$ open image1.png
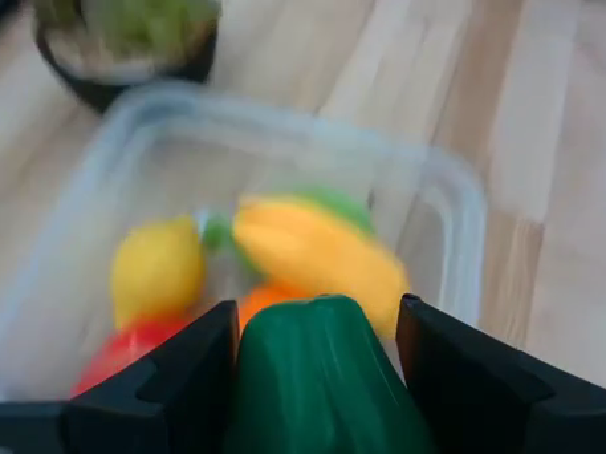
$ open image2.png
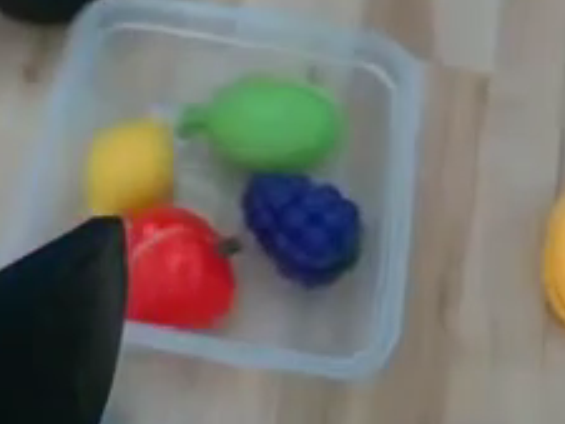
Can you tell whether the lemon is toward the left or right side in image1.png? left
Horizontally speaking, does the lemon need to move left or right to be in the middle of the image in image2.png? right
